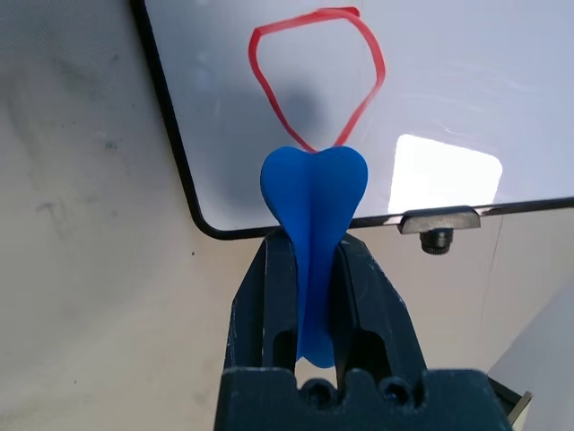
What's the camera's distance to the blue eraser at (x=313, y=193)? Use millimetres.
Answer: I'd estimate 104 millimetres.
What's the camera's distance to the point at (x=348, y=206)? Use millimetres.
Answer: I'd estimate 103 millimetres.
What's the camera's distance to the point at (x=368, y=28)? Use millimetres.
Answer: I'd estimate 128 millimetres.
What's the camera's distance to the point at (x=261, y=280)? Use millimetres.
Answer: I'd estimate 90 millimetres.
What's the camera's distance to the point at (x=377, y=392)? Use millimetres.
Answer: I'd estimate 61 millimetres.
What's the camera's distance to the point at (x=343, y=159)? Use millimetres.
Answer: I'd estimate 105 millimetres.
